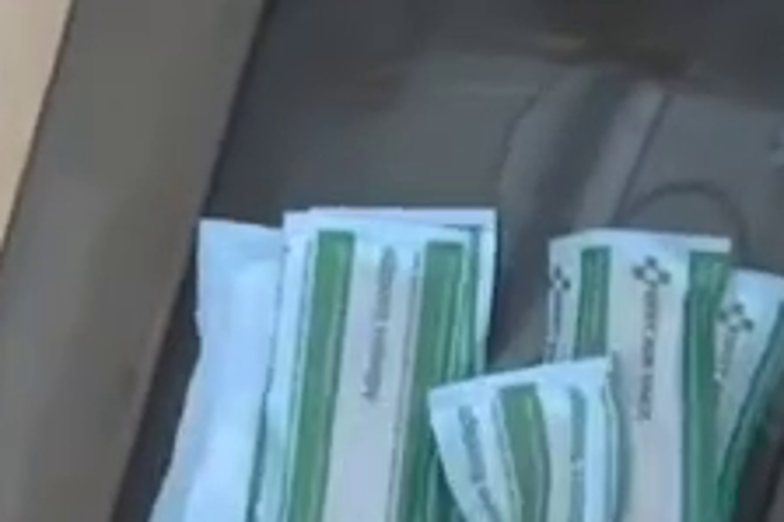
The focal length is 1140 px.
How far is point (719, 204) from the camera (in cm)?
19.9
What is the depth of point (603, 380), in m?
0.190
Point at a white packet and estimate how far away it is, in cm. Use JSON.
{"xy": [523, 422], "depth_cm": 19.6}
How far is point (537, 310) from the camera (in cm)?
20.7
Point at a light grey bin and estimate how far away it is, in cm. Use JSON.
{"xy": [638, 1], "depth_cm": 20.5}
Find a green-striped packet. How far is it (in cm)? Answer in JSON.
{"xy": [376, 285], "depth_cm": 20.6}
